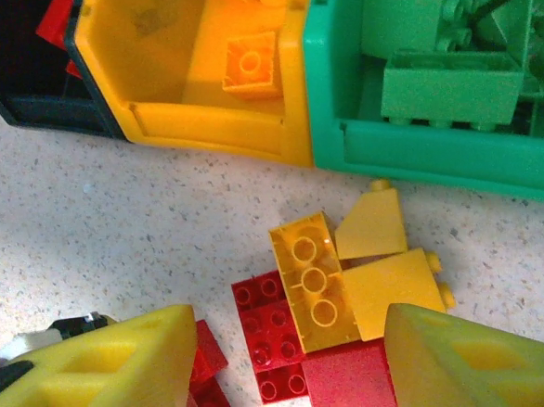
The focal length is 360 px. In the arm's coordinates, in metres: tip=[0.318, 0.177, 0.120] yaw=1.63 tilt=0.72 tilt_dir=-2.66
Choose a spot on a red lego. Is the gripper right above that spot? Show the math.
Red lego: pixel (345, 375)
Going straight down, the gripper lands at: (348, 293)
Gap right in the image ≈ -0.003 m
Gap up in the image ≈ -0.036 m
Image right, in the arm's axes = (cos(yaw), sin(yaw)) = (cos(1.63), sin(1.63)) = (-0.059, 0.998)
Image up, in the arm's axes = (-sin(yaw), cos(yaw)) = (-0.998, -0.059)
Move = gap right × image right + gap up × image up = -0.003 × (-0.059, 0.998) + (-0.036) × (-0.998, -0.059) = (0.036, -0.001) m
Goal = tip + move = (0.318, 0.177) + (0.036, -0.001) = (0.354, 0.176) m
Distance to move = √(0.036² + (-0.001)²) = 0.036 m
Lined up (within 0.02 m)? 0.036 ≥ 0.02, so no
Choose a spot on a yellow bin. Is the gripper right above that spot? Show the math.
Yellow bin: pixel (195, 69)
Going straight down, the gripper lands at: (348, 293)
Gap right in the image ≈ -0.103 m
Gap up in the image ≈ 0.143 m
Image right, in the arm's axes = (cos(yaw), sin(yaw)) = (cos(1.63), sin(1.63)) = (-0.059, 0.998)
Image up, in the arm's axes = (-sin(yaw), cos(yaw)) = (-0.998, -0.059)
Move = gap right × image right + gap up × image up = -0.103 × (-0.059, 0.998) + 0.143 × (-0.998, -0.059) = (-0.137, -0.111) m
Goal = tip + move = (0.318, 0.177) + (-0.137, -0.111) = (0.181, 0.066) m
Distance to move = √((-0.137)² + (-0.111)²) = 0.176 m
Lined up (within 0.02 m)? 0.176 ≥ 0.02, so no
